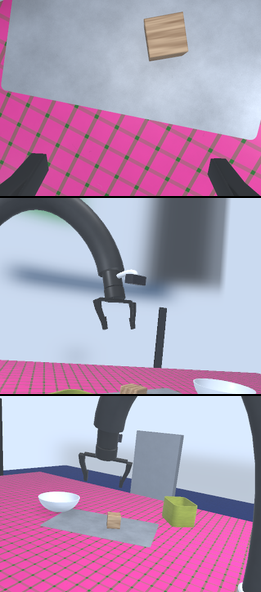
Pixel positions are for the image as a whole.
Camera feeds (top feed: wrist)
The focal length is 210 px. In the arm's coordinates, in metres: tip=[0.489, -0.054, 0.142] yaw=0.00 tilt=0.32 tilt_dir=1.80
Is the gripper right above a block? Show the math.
Block: at (165, 36)
Spot straight below the gripper: (139, 116)
Error right in the picture ≈ 0.028 m
Error up in the picture ≈ 0.096 m
Picture right, in the arm's axes = (cos(yaw), sin(yaw)) = (cos(0.00), sin(0.00)) = (1.000, 0.000)
Picture up, in the arm's axes = (-sin(yaw), cos(yaw)) = (0.000, 1.000)
Move = error right × picture right + error up × picture up = 0.028 × (1.000, 0.000) + 0.096 × (0.000, 1.000) = (0.028, 0.096) m
Goal = tip + move = (0.489, -0.054) + (0.028, 0.096) = (0.517, 0.042) m
Distance to move = √(0.028² + 0.096²) = 0.100 m
Lined up (within 0.02 m)? 0.100 ≥ 0.02, so no
